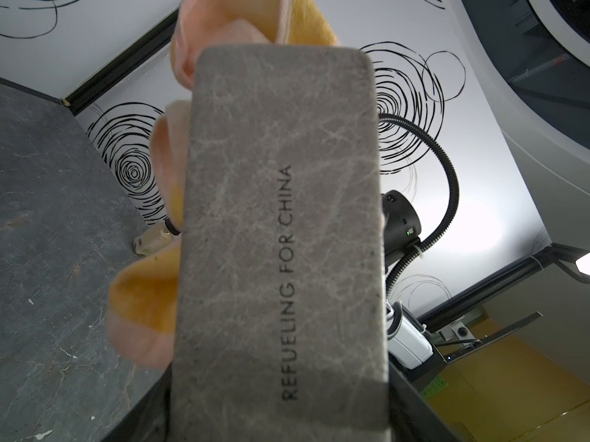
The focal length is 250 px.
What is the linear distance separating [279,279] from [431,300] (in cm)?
80.8

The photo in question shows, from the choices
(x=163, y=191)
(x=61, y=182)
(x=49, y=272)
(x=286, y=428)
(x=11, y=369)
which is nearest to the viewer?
(x=286, y=428)

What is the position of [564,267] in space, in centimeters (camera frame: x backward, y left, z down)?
(-68.2, -70.2, 11.5)

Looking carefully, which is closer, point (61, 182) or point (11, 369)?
point (11, 369)

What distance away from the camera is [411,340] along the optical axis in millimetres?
460

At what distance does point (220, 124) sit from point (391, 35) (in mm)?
756

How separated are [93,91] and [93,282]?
508 millimetres

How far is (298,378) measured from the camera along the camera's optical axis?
71 mm

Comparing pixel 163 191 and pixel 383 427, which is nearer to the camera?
pixel 383 427

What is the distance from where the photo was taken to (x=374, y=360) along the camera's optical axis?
0.241 feet

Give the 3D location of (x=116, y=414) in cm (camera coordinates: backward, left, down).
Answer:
(-33.3, 25.3, 25.6)

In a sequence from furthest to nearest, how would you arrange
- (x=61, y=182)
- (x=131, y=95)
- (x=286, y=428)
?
(x=131, y=95) → (x=61, y=182) → (x=286, y=428)

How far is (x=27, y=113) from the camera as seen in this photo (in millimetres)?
467

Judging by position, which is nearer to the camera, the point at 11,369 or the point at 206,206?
the point at 206,206

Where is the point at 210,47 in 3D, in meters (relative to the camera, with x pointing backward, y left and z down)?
(-0.086, 0.030, -0.057)

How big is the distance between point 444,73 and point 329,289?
0.80 meters

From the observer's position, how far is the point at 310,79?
0.283 feet

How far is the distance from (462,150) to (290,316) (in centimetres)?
78.5

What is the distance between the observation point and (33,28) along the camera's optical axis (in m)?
0.45

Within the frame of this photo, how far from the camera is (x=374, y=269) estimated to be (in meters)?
0.08

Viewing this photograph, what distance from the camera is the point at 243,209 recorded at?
78 mm

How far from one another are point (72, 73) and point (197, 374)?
31.72 inches

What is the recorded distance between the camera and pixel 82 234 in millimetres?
437
